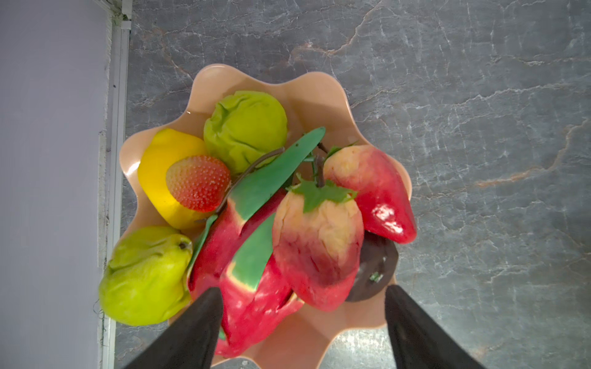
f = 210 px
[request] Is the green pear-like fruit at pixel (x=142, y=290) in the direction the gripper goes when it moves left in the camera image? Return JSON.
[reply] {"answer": "yes"}
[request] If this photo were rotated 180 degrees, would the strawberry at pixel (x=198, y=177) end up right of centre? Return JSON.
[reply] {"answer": "yes"}
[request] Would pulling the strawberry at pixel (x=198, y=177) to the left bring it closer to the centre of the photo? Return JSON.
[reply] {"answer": "no"}
